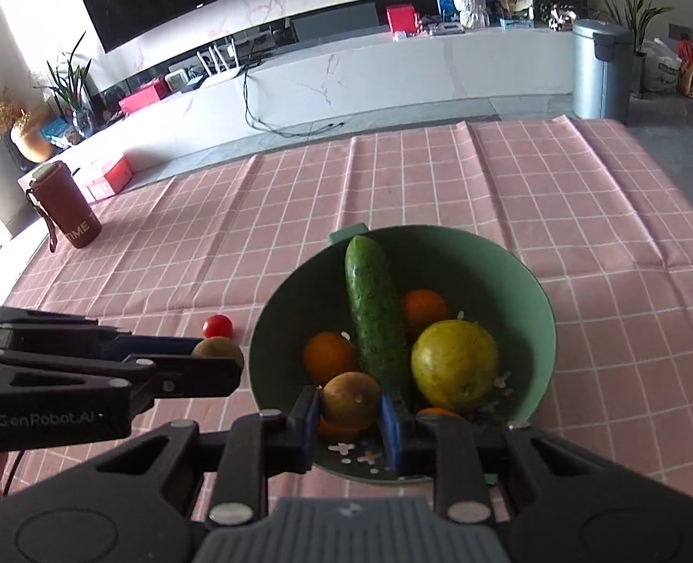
Going by depth from the camera, is the spot at pixel (119, 80) the nearer one relative to the spot at pixel (502, 63)? Return JSON.
Answer: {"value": false}
From where the camera stands, is the spot at pixel (476, 126) or the spot at pixel (389, 108) closer? Return JSON.
Answer: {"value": "spot at pixel (476, 126)"}
What is the depth value of the spot at pixel (369, 215) (cm)? Return JSON.
Answer: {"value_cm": 48}
From this vantage point, how far off is the spot at pixel (61, 102) (cm)? Return JSON.
Answer: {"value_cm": 185}
I'd like the distance from the camera to the spot at pixel (145, 326). [cm] Return JSON.
Answer: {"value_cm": 43}
